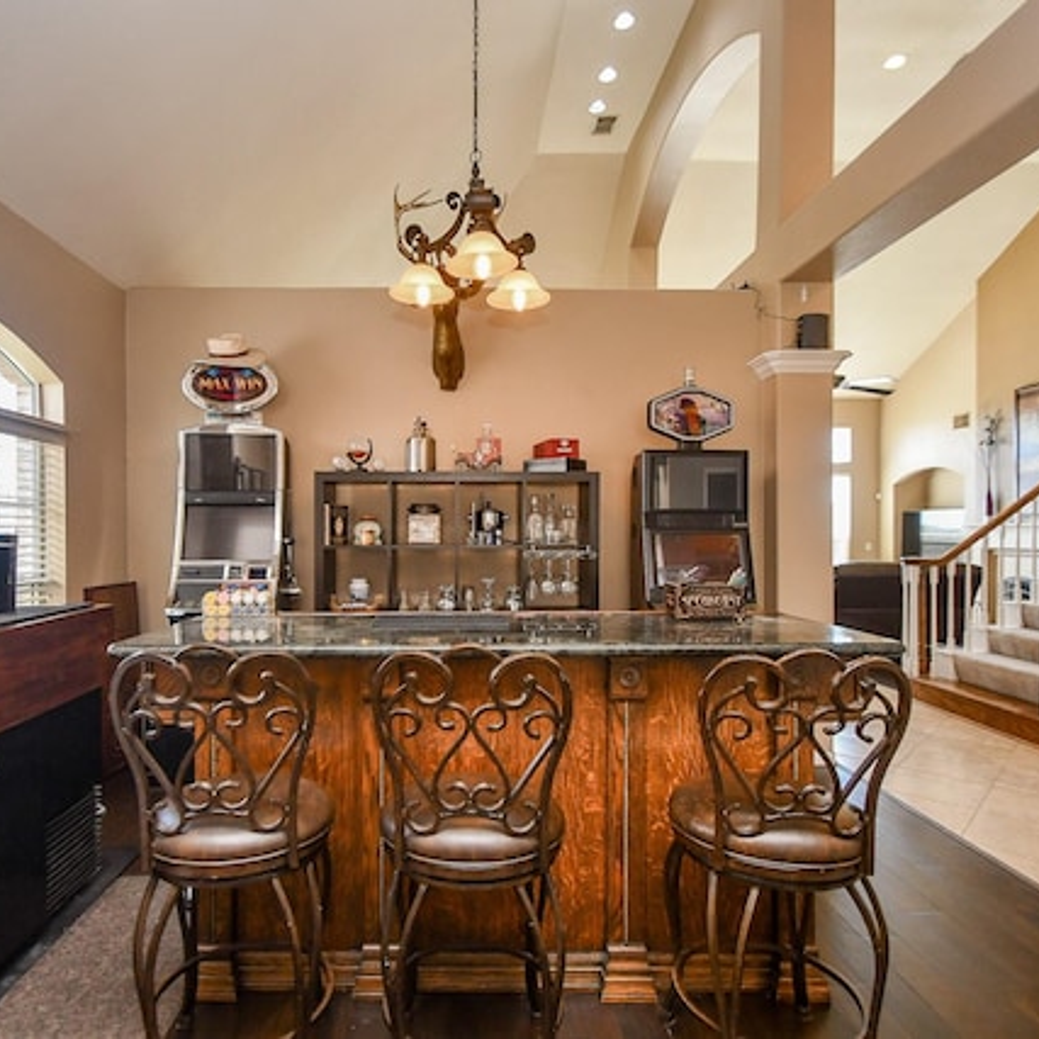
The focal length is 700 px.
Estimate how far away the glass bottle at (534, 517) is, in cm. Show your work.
Edge pixels: (534, 493), (534, 546)
Actual span ≈ 31.4 cm
Span in the image = 546 - 493 = 53 px
Distance from the camera = focal length * actual span / span in the image = 700 * 31.4 / 53 = 414.7 cm
